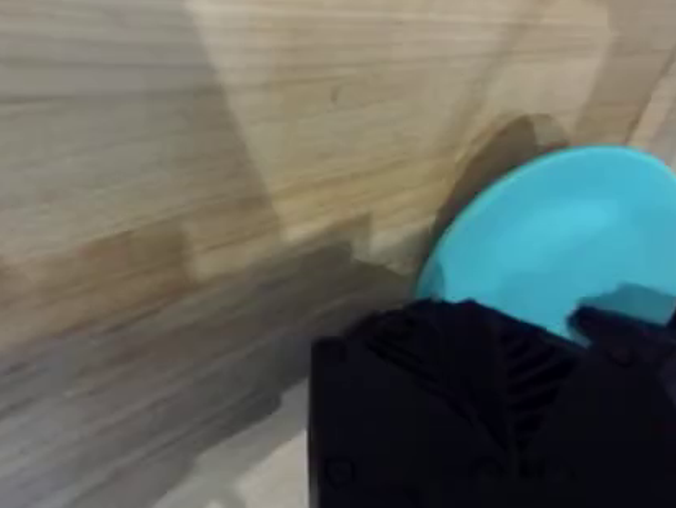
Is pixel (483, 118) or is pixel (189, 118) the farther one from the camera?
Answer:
pixel (483, 118)
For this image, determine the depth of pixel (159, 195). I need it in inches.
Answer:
approx. 4.7 inches
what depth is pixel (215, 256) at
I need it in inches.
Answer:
approx. 5.4 inches
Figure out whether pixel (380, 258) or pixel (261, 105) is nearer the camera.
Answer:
pixel (261, 105)
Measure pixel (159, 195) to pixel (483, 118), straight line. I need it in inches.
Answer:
approx. 4.6 inches
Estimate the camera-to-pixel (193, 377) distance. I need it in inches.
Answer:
approx. 5.8 inches
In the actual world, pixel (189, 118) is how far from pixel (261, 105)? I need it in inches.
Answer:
approx. 0.7 inches
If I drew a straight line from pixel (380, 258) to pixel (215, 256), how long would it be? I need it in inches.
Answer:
approx. 2.5 inches
